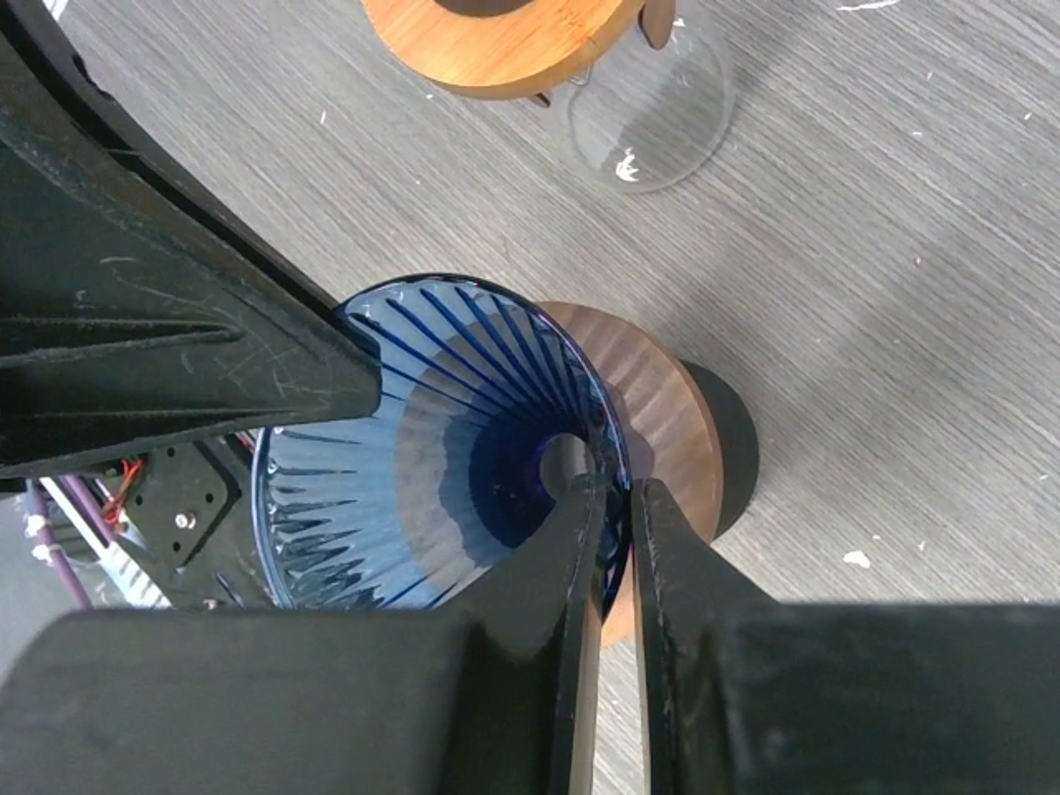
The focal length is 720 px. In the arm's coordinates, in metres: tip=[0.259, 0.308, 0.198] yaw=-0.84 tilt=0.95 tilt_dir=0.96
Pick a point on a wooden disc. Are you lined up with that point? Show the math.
Wooden disc: pixel (671, 429)
Going straight down, the gripper lands at: (745, 461)
Error right in the image ≈ 0.000 m
Error up in the image ≈ 0.013 m
Image right, in the arm's axes = (cos(yaw), sin(yaw)) = (cos(-0.84), sin(-0.84)) = (0.667, -0.745)
Image up, in the arm's axes = (-sin(yaw), cos(yaw)) = (0.745, 0.667)
Move = error right × image right + error up × image up = 0.000 × (0.667, -0.745) + 0.013 × (0.745, 0.667) = (0.010, 0.009) m
Goal = tip + move = (0.259, 0.308) + (0.010, 0.009) = (0.269, 0.317) m
Distance to move = √(0.010² + 0.009²) = 0.013 m
Lined up (within 0.02 m)? 0.013 < 0.02, so yes
